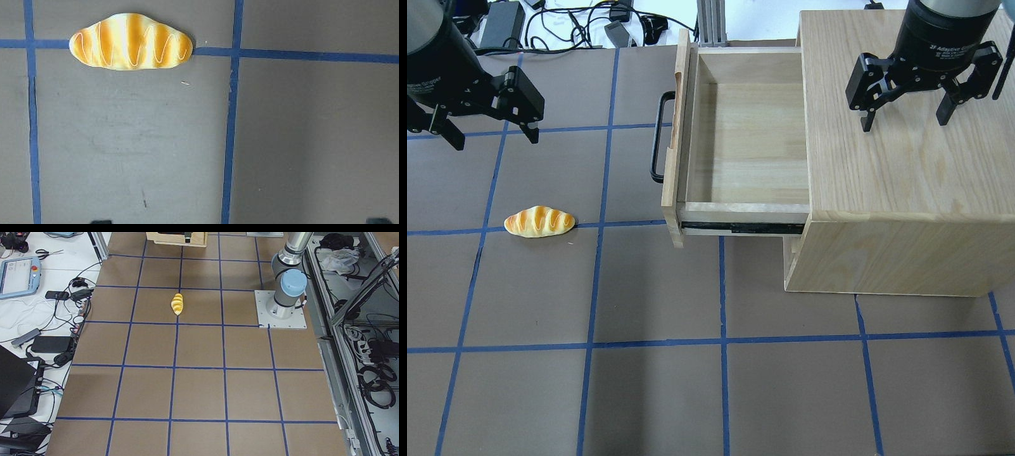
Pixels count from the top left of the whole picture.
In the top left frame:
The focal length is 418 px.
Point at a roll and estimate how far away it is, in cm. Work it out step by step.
Position in the image: (129, 42)
Edge pixels: (70, 41), (192, 41)
Span in pixels = 192 − 70 = 122 px
Real span ≈ 13.5 cm
Depth = focal length × real span ÷ span in pixels = 418 × 13.5 ÷ 122 = 46.3 cm
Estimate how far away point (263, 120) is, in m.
0.50
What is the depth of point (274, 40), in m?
0.48
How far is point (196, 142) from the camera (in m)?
0.51
